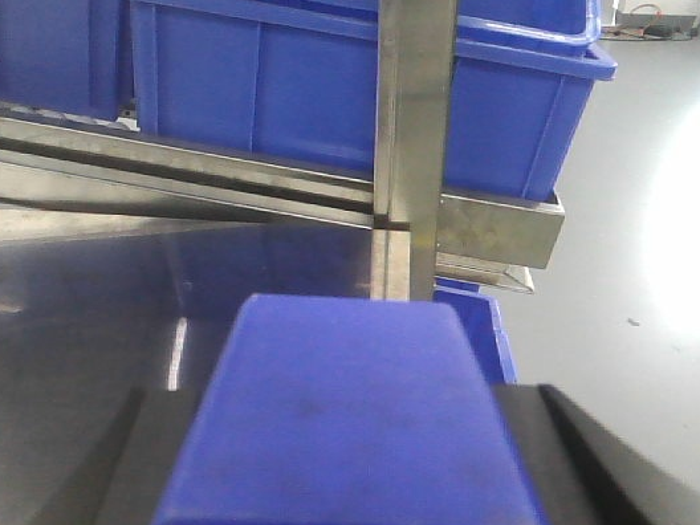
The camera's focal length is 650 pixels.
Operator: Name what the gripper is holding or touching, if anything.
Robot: A blue block-like object, it seems
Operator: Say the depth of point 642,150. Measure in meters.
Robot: 2.689 meters
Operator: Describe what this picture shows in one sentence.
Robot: A blurry blue block-like object is close to the camera, in front of a metal rack with blue plastic bins on it.
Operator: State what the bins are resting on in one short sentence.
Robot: They are on a metal rack.
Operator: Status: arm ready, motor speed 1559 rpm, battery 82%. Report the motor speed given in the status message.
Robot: 1559 rpm
